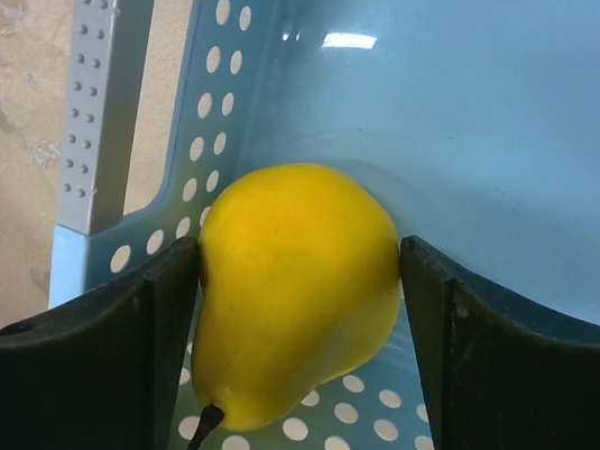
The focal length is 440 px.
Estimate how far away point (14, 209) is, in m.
0.223
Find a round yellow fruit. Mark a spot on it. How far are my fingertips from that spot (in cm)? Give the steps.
Where the fingertips would meet: pixel (300, 245), depth ≈ 15.0 cm
Round yellow fruit: pixel (300, 244), depth ≈ 12.5 cm
Forward = object depth - fingertip depth = 12.5 - 15.0 = -2.5 cm
Right of the fingertips ≈ 0.0 cm
Down from the fingertips ≈ -0.3 cm
Straight-line distance = √(forward² + right² + down²) = √((-2.5)² + 0.0² + (-0.3)²) = 2.5 cm
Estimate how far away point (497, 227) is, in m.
0.163
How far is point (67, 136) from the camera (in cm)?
10.3
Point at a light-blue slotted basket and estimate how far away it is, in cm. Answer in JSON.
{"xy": [461, 64], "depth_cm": 15.3}
